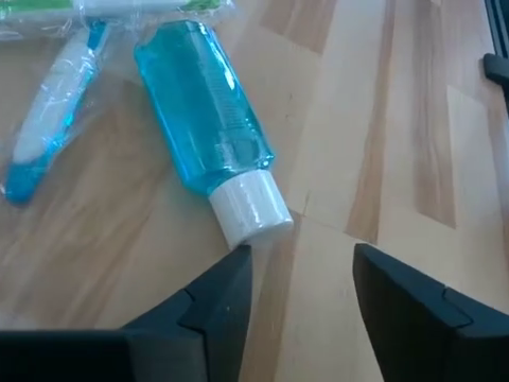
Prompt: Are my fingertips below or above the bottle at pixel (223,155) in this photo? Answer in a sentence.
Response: The fingertips appear below the bottle at pixel (223,155) in the photo.

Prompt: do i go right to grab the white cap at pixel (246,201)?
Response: no

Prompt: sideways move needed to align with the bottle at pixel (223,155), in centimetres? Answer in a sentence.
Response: To line the gripper up with the bottle at pixel (223,155), it needs to move 2.7 centimetres to the left.

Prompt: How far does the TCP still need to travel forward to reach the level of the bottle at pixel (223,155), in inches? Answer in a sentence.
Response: In the gripper's forward direction, the gap from the tips to the bottle at pixel (223,155) measures 0.6 inches.

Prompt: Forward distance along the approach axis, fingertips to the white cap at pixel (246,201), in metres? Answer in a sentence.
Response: The forward distance from the fingertips along the approach axis to the white cap at pixel (246,201) is 0.007 metres.

